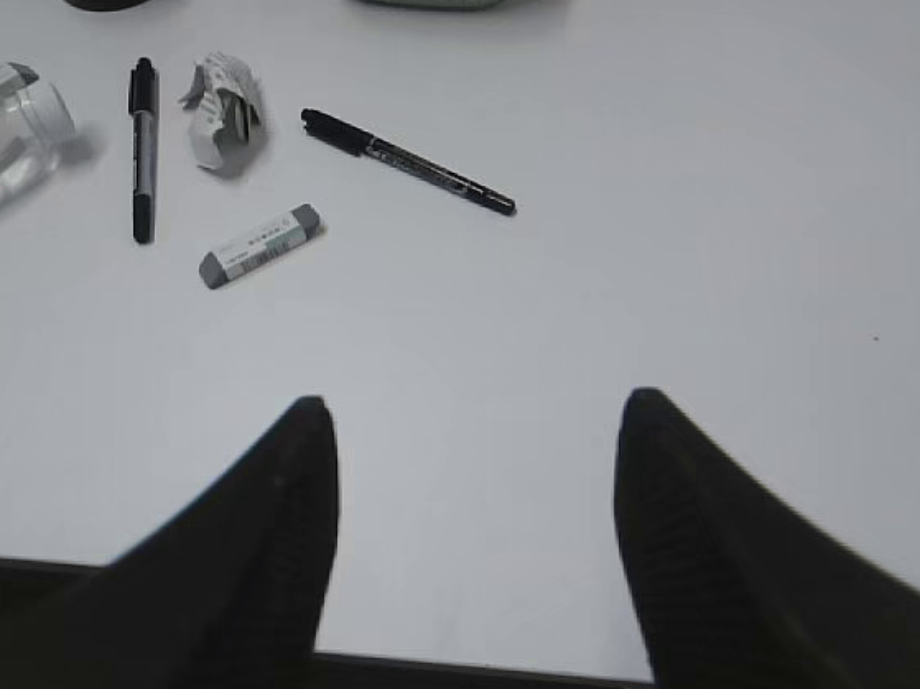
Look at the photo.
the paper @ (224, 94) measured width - 4.0 centimetres
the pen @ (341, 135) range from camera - 45.5 centimetres
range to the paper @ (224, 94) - 43.2 centimetres
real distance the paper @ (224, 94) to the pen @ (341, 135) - 6.4 centimetres
